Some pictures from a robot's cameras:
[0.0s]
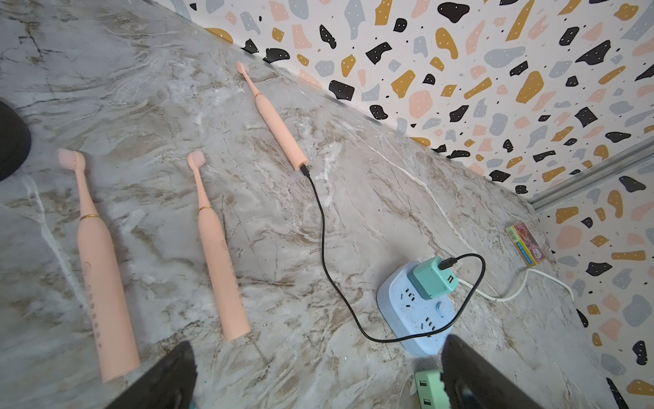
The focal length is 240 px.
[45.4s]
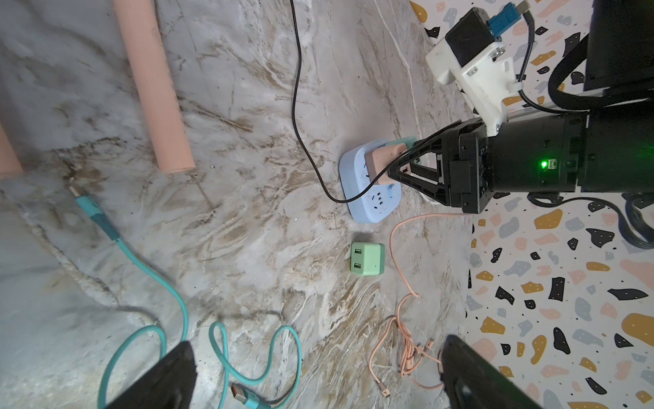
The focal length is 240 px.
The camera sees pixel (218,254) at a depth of 215 mm.
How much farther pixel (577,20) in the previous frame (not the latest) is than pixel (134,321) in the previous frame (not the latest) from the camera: 230 mm.
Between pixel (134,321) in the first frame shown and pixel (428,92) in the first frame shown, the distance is 604 mm.
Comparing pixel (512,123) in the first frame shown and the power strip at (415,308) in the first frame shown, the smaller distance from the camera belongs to the power strip at (415,308) in the first frame shown.
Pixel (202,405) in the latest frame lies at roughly 199 mm from the camera.
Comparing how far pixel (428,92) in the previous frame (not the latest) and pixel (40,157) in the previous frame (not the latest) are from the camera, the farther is pixel (428,92) in the previous frame (not the latest).
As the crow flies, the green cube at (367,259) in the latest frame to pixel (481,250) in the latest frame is 562 mm.
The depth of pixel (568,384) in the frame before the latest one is 438 mm.
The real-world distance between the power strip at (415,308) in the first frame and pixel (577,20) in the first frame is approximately 520 mm.
